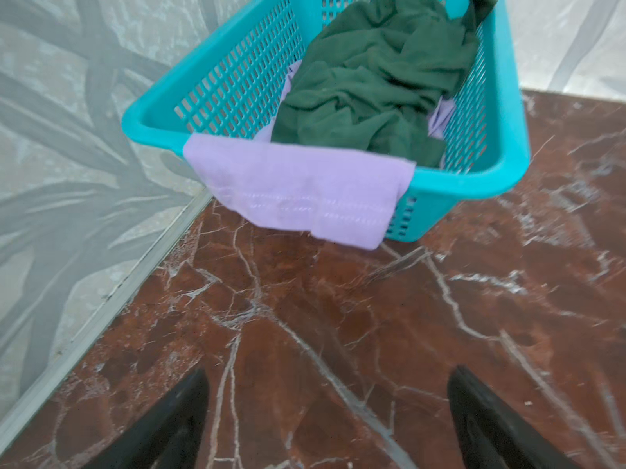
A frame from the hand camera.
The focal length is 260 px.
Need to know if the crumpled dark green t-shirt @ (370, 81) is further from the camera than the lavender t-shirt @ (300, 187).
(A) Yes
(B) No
(A) Yes

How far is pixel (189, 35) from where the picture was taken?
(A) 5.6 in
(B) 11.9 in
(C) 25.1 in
(B) 11.9 in

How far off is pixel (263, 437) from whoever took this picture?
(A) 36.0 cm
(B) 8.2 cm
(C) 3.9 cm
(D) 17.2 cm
(D) 17.2 cm

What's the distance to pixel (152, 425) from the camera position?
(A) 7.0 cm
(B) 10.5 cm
(A) 7.0 cm

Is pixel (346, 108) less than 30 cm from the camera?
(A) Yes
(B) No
(A) Yes

